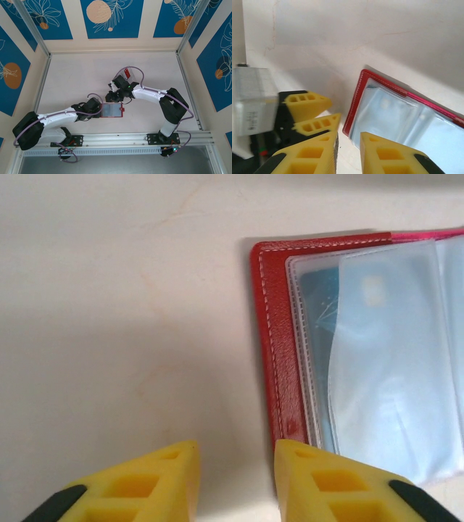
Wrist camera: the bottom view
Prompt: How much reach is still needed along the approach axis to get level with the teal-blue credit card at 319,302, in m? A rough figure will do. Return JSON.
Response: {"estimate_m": 0.04}

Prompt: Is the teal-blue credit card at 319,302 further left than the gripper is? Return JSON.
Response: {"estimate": false}

